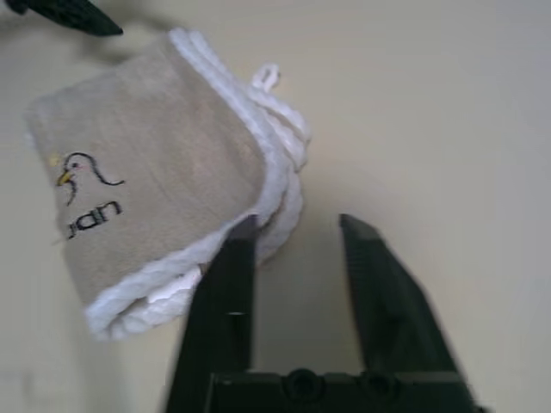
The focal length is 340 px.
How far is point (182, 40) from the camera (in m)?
0.238
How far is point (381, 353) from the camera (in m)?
0.087
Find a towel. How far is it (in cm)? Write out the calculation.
Location: (161, 150)
Opposite edges: (61, 231), (296, 112)
Span in pixels = sqrt((296 - 61)**2 + (231 - 112)**2) = 263 px
True span ~ 14.0 cm
Depth = focal length * true span / span in pixels = 340 * 14.0 / 263 = 18.1 cm
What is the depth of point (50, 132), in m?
0.201
